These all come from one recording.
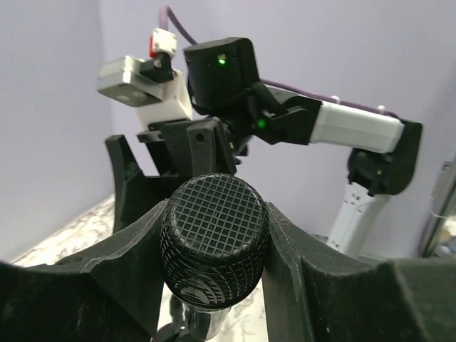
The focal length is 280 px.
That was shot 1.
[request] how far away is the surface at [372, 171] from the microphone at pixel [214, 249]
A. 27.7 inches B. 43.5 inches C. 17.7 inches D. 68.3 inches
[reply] C. 17.7 inches
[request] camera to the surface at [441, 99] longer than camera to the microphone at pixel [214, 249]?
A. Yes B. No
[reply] A. Yes
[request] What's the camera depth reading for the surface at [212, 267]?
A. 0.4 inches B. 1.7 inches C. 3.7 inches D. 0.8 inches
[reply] C. 3.7 inches
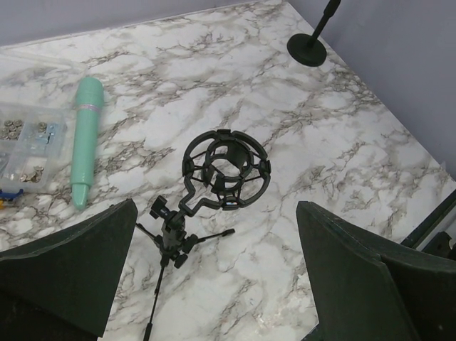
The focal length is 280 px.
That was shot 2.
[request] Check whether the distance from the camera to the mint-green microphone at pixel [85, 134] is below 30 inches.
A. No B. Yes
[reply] B. Yes
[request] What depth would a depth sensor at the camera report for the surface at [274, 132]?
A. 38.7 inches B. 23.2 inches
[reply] B. 23.2 inches
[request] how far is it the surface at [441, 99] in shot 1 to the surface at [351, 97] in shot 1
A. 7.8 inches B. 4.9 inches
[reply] A. 7.8 inches
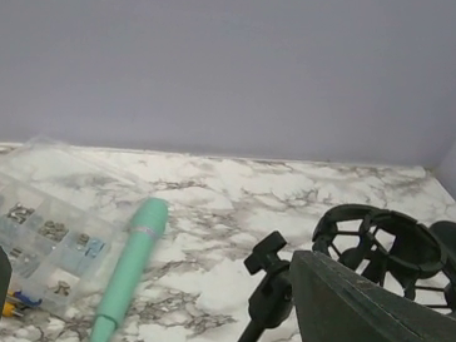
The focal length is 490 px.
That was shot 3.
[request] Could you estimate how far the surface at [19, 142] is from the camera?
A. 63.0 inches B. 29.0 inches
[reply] B. 29.0 inches
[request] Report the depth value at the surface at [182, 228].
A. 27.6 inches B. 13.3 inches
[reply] A. 27.6 inches
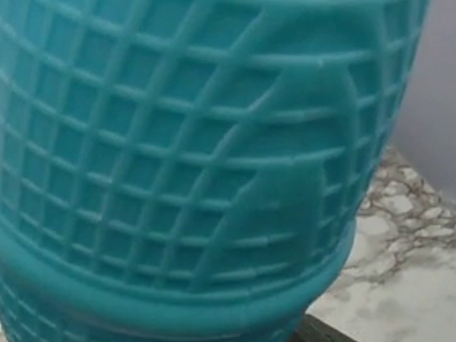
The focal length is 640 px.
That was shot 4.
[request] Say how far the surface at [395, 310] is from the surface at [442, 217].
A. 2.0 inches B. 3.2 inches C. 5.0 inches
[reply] C. 5.0 inches
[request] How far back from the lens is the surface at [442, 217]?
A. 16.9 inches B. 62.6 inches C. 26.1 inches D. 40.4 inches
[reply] C. 26.1 inches
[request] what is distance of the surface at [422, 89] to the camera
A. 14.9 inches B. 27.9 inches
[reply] B. 27.9 inches
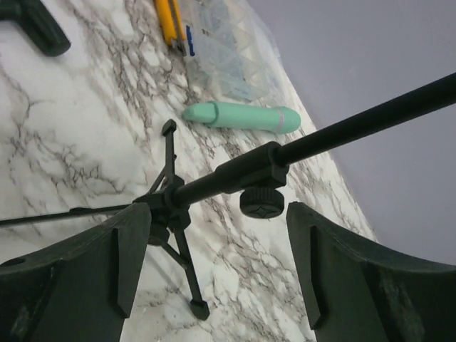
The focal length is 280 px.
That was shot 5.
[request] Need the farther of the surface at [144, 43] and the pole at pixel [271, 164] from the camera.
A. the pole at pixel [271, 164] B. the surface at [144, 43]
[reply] B. the surface at [144, 43]
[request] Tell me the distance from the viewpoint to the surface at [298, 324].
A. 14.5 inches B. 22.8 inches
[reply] A. 14.5 inches
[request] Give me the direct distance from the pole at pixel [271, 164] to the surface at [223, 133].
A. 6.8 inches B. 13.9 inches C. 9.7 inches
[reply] C. 9.7 inches
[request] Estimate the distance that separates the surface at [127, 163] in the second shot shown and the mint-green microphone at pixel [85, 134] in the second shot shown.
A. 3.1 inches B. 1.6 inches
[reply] A. 3.1 inches
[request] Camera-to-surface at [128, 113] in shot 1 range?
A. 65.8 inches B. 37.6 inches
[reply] B. 37.6 inches
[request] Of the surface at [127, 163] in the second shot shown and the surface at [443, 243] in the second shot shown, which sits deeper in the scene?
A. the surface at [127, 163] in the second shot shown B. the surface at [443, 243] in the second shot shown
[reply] B. the surface at [443, 243] in the second shot shown
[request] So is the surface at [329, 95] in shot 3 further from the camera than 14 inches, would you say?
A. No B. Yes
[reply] B. Yes
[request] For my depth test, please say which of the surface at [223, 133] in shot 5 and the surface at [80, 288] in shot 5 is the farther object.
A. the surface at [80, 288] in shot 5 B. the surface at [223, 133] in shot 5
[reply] B. the surface at [223, 133] in shot 5
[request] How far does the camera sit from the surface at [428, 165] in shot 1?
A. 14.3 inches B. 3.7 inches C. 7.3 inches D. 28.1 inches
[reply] D. 28.1 inches
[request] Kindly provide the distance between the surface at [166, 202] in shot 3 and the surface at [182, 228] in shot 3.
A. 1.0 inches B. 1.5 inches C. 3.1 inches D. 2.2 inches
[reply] D. 2.2 inches
